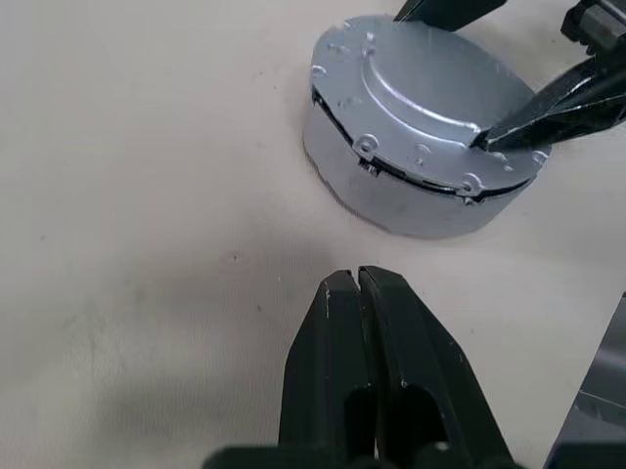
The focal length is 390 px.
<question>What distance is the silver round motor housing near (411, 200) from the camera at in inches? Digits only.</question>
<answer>4.9</answer>
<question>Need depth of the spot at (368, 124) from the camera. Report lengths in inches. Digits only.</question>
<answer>4.8</answer>
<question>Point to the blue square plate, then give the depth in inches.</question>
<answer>not found</answer>
